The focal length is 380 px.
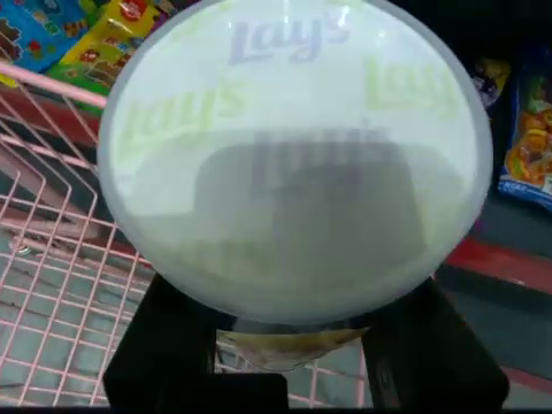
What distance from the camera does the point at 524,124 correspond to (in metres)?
0.46

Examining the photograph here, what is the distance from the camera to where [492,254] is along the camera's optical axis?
0.44m

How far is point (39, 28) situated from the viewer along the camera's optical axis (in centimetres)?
42.5

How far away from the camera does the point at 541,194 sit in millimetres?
435

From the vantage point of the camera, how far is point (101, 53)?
1.400 feet

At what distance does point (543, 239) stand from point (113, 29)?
561mm

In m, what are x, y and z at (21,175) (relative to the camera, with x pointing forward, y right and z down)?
(0.393, -0.278, -0.034)

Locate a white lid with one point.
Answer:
(296, 155)

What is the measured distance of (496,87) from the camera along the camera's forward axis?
1.638 ft

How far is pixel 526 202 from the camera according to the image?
1.487 ft

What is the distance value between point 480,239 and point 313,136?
429 millimetres

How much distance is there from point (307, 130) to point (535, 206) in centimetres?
48.5

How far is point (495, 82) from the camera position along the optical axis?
502mm

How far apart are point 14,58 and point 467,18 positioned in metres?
0.56

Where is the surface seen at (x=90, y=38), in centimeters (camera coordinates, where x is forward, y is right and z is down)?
(43.5, -22.0, -20.0)
